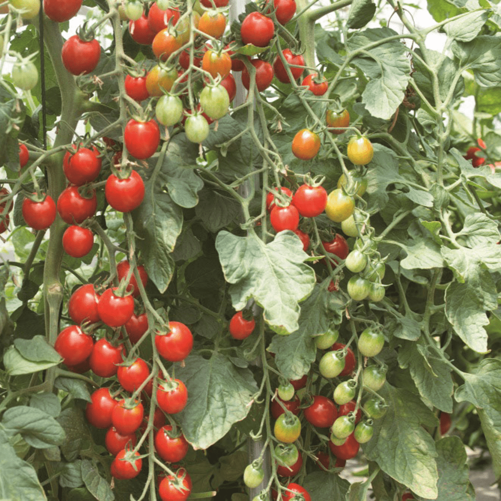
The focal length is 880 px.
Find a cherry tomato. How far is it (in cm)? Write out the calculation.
Pixel: (80, 55)
Opposite edges: (61, 54), (100, 55)
Size in the image = √((100 - 61)² + (55 - 54)²) = 39 px
Physical size ≈ 2.7 cm
Depth = focal length · physical size / size in the image = 880 · 2.7 / 39 = 60.9 cm
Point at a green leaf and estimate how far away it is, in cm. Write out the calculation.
Pixel: (406, 442)
Opposite edges: (387, 383), (419, 495)
Size in the image = √((419 - 387)² + (495 - 383)²) = 116 px
Physical size ≈ 9.2 cm
Depth = focal length · physical size / size in the image = 880 · 9.2 / 116 = 69.8 cm
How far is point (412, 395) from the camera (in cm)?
72.6
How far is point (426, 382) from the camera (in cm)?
69.9
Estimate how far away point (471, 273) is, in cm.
66.9
